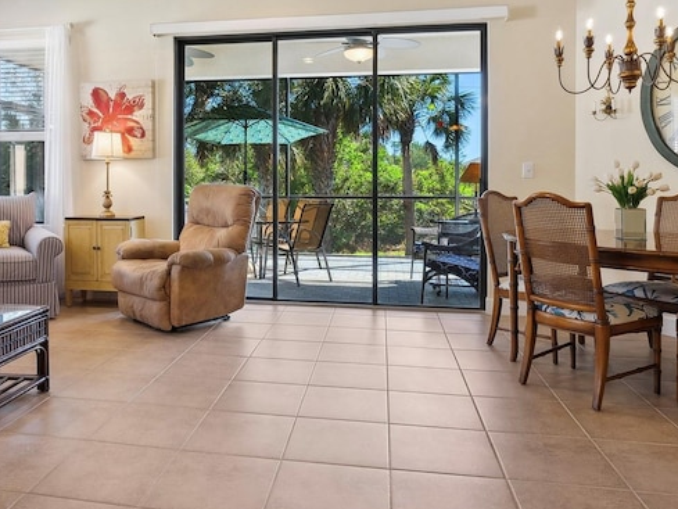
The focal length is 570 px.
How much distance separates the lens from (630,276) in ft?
14.5

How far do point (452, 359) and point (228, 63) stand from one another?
3376 millimetres

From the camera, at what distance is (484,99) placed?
4812 millimetres

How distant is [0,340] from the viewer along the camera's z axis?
2.33 meters

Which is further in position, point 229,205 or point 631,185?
point 229,205

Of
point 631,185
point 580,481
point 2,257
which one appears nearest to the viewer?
point 580,481

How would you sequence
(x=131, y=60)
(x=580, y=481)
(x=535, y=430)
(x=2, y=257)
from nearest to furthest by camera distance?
(x=580, y=481) → (x=535, y=430) → (x=2, y=257) → (x=131, y=60)

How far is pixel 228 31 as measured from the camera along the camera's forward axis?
4.87 meters

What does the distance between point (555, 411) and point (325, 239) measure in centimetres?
291

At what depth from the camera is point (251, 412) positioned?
2457 millimetres

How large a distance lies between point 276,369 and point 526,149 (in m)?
2.82

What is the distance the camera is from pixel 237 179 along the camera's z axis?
17.0 ft

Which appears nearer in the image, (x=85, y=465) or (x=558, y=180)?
(x=85, y=465)

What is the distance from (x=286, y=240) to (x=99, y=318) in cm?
174

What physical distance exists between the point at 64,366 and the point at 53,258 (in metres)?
1.51

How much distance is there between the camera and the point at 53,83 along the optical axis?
499cm

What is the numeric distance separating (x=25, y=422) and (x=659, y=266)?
2801 mm

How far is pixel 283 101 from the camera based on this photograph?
5154mm

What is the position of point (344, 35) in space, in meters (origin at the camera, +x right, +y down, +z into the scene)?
(0.04, -1.87, 4.94)

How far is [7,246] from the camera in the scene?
4444mm

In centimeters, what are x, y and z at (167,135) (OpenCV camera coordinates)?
(-154, -106, 505)

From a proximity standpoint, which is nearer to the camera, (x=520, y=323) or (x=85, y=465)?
(x=85, y=465)

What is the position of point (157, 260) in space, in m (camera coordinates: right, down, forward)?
(-1.43, 0.04, 4.43)
